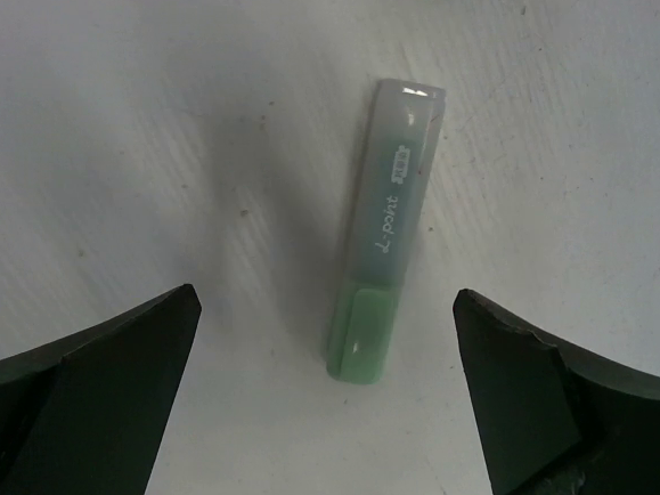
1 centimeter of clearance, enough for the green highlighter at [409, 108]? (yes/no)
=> no
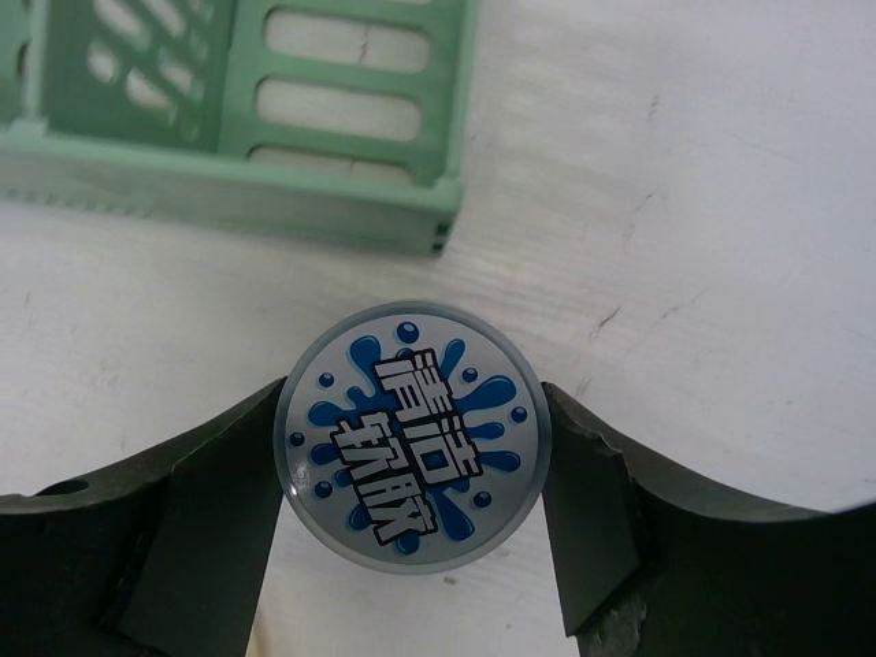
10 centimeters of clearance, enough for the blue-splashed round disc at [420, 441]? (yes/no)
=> yes
